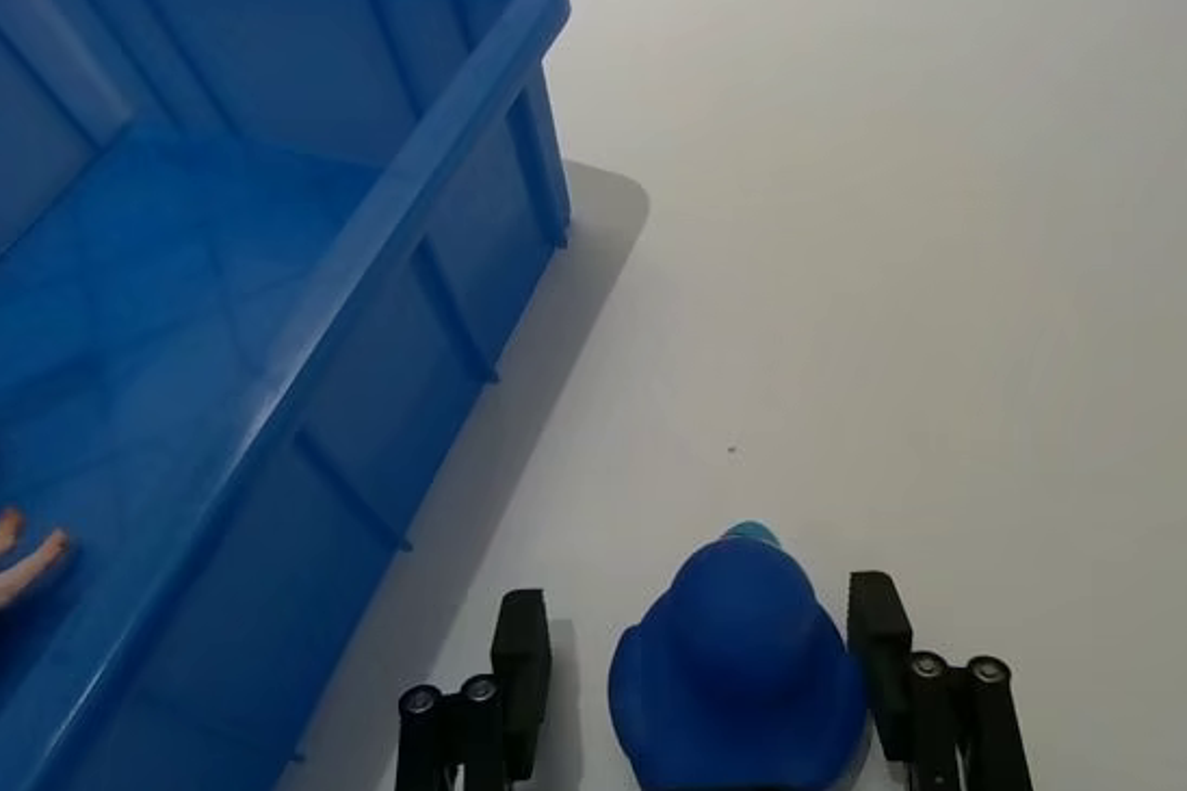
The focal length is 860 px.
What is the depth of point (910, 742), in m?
0.145
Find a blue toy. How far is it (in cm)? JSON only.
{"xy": [739, 685], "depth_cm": 13.9}
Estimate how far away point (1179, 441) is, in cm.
19.9
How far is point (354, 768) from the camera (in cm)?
17.0
